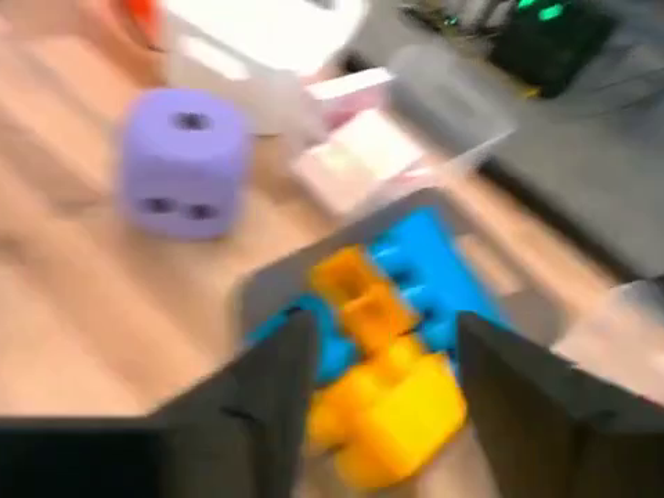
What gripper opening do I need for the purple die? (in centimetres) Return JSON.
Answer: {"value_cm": 7.8}
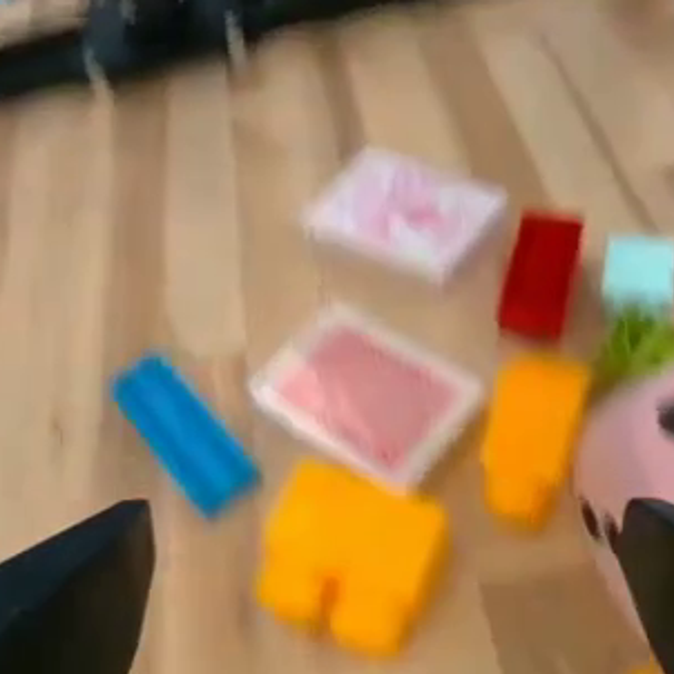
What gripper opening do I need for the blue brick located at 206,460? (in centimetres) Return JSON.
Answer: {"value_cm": 3.3}
